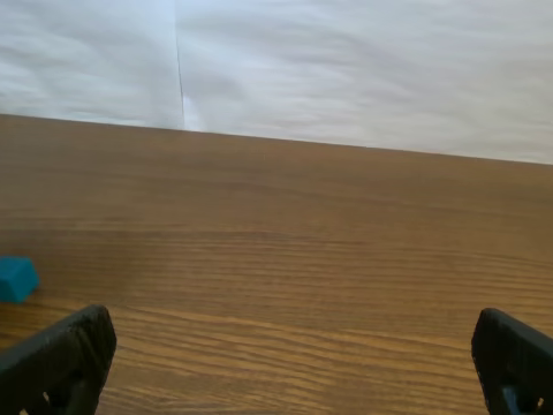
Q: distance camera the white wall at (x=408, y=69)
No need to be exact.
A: 0.55 m
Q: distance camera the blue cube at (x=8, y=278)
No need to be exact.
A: 0.31 m
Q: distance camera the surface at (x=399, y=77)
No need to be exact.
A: 0.56 m
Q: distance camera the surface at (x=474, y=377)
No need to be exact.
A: 0.27 m
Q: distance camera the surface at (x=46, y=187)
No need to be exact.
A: 0.48 m
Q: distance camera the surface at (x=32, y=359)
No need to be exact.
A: 0.07 m
